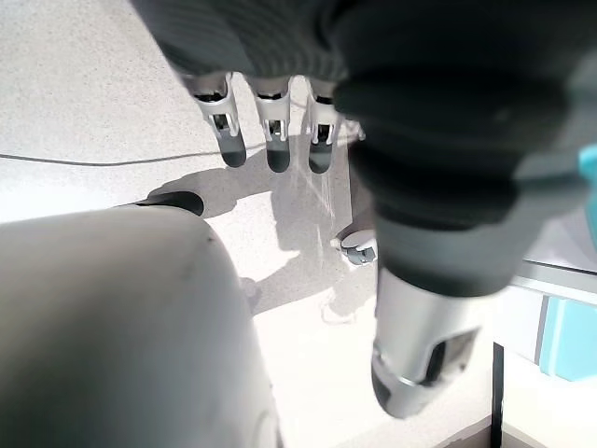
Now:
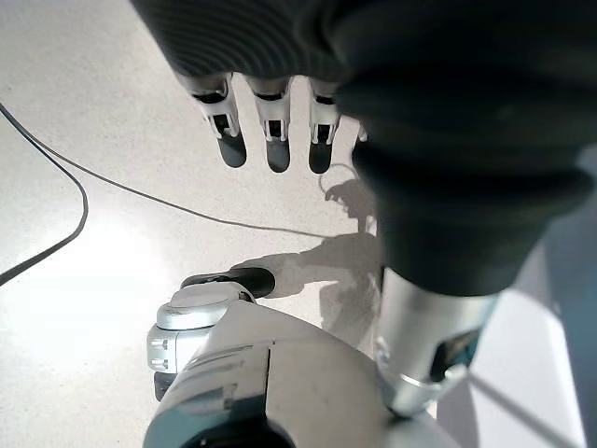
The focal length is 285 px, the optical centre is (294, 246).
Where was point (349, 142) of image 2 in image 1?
hidden
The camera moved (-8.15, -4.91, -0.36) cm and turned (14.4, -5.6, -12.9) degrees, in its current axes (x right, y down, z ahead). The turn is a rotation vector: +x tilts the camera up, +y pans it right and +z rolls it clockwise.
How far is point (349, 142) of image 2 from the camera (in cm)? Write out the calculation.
Match in image 1: hidden, so can't triangulate
Depth ≈ 72.9 cm
